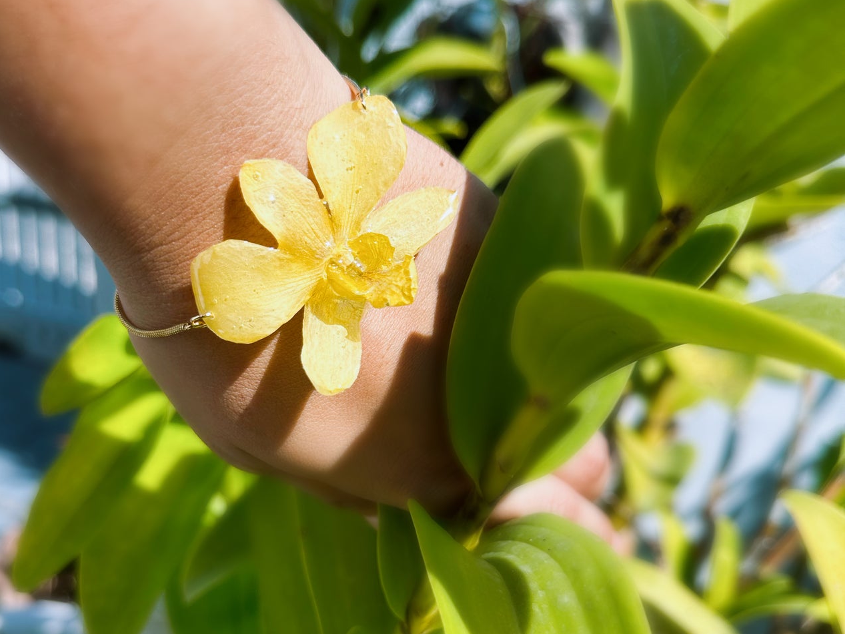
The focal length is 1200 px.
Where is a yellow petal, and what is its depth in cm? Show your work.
Pixel: (357, 158)
Edges: (337, 238), (371, 97)
Span in the image = sqrt((371 - 337)**2 + (238 - 97)**2) = 145 px
Real span ~ 2.8 cm
Distance = focal length * real span / span in the image = 1200 * 2.8 / 145 = 23.2 cm
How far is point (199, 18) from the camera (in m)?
0.215
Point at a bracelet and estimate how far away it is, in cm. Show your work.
Pixel: (321, 244)
Edges: (239, 342), (406, 131)
Span in the image = sqrt((406 - 239)**2 + (342 - 131)**2) = 269 px
Real span ~ 5.2 cm
Distance = focal length * real span / span in the image = 1200 * 5.2 / 269 = 23.2 cm
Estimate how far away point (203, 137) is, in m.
0.224
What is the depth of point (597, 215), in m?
0.232
